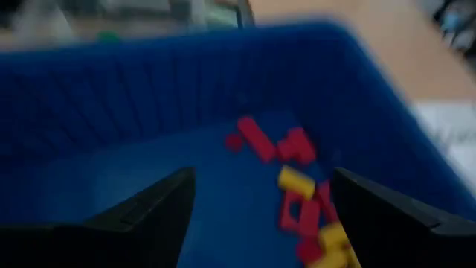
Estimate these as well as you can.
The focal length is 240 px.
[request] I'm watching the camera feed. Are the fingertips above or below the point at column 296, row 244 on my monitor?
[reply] above
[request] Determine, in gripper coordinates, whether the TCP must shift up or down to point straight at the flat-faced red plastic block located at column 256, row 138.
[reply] down
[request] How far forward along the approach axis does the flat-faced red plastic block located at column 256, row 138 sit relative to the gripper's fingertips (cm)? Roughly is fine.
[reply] 32 centimetres
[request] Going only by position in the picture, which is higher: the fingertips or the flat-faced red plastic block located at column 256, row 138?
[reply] the flat-faced red plastic block located at column 256, row 138
